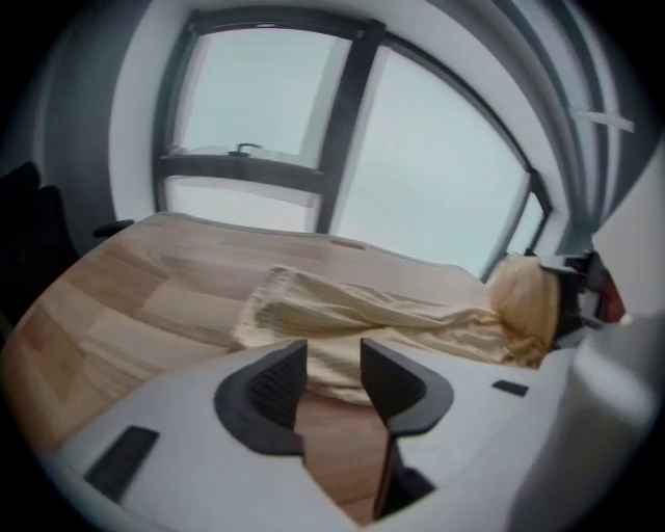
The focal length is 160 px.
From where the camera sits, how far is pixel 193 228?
1.122 ft

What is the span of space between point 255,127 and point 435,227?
46.63 inches

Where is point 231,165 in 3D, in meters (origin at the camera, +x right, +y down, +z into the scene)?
(-0.468, -0.450, 0.567)

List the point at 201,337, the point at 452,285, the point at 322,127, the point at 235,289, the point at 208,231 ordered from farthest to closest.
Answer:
1. the point at 322,127
2. the point at 452,285
3. the point at 208,231
4. the point at 235,289
5. the point at 201,337

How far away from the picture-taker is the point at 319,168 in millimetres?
615

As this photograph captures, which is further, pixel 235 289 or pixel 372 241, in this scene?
pixel 372 241

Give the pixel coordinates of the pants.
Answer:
(365,322)

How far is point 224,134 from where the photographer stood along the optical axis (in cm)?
52.6

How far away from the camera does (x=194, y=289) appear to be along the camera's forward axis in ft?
0.65

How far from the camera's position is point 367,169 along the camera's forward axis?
71.7 centimetres

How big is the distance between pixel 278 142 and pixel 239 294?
73.2 centimetres

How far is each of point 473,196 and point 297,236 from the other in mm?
1216

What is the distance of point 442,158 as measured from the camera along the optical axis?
698 millimetres

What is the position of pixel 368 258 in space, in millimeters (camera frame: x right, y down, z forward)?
(102, -18, 458)

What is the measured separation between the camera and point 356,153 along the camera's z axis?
669mm

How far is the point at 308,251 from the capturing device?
39.3cm

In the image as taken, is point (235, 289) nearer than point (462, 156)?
Yes

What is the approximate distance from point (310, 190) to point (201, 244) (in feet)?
1.67
